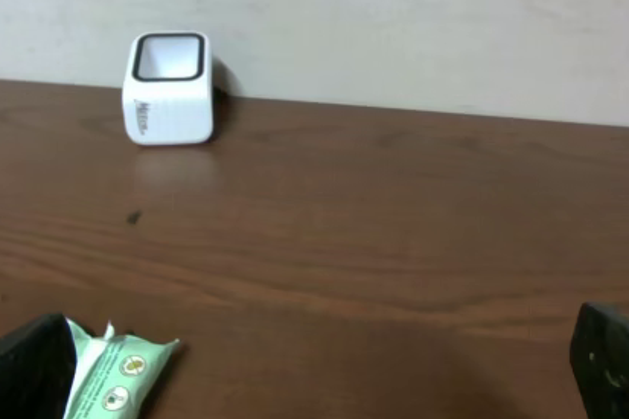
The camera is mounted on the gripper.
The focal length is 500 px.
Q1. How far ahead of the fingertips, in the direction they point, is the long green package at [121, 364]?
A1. Approx. 4.5 inches.

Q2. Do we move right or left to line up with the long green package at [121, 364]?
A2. Left.

